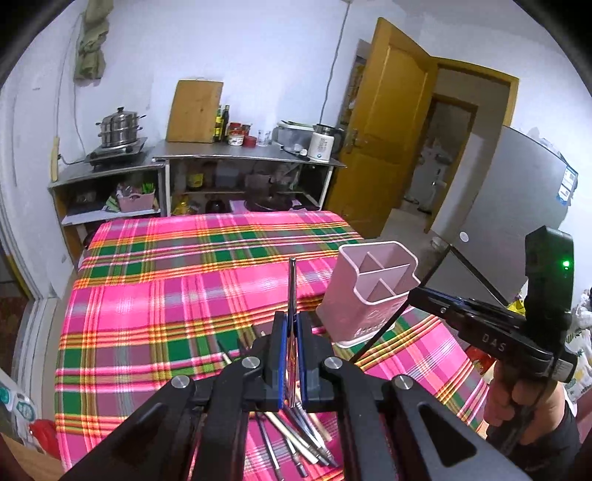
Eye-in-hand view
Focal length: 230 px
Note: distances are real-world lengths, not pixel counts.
the spot at pixel (328, 165) / the spot at pixel (244, 117) distance = 0.70 metres
camera range to the spot at pixel (328, 165) = 1.35 metres
3D dist the spot at pixel (473, 175) to the spot at pixel (362, 322) = 2.96 metres
